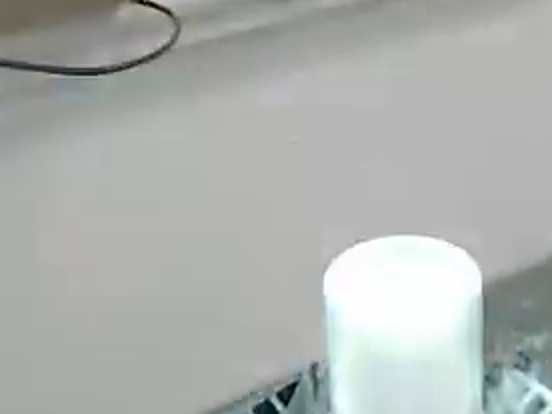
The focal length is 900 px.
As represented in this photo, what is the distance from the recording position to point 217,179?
0.516m

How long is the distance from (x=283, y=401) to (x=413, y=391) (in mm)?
27

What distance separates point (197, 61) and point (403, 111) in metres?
0.145

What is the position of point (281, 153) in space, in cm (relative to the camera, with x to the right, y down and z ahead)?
(0.3, -3.1, 53.1)

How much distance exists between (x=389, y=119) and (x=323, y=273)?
0.107m

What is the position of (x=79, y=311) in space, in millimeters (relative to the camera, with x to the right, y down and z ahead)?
(-107, 57, 501)

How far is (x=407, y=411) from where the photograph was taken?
111mm

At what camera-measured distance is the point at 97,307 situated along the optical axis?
1.660 feet

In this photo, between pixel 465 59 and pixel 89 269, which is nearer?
pixel 89 269

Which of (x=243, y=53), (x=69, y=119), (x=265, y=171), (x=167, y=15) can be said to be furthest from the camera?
(x=265, y=171)

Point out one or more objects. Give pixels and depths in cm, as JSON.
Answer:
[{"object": "plain pale wall", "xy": [115, 223], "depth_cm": 49.5}]

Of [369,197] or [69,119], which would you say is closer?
[69,119]

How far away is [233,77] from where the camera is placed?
0.499m

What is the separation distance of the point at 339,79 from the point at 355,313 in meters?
0.434

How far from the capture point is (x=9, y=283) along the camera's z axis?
0.477 metres

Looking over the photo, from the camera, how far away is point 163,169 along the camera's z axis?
497mm

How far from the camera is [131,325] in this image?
0.521 metres

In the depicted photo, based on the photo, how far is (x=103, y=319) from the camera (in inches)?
20.12
